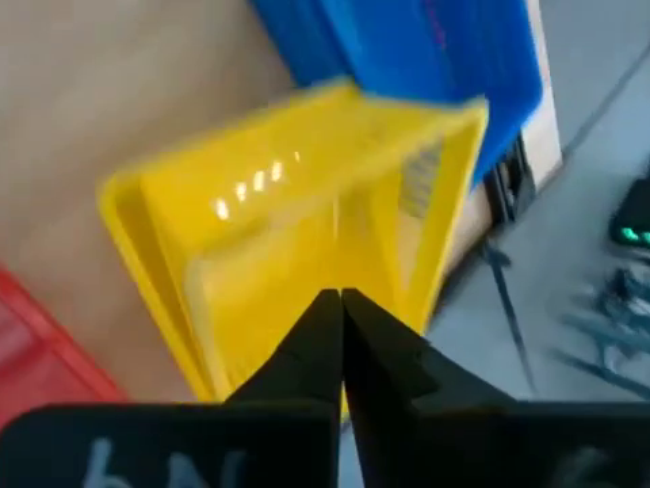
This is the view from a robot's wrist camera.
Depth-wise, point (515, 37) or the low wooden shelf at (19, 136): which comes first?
low wooden shelf at (19, 136)
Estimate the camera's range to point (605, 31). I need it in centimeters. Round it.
249
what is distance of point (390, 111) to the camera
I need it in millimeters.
163
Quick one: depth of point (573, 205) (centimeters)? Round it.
273
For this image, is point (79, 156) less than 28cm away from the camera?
yes
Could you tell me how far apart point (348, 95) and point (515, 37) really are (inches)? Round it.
5
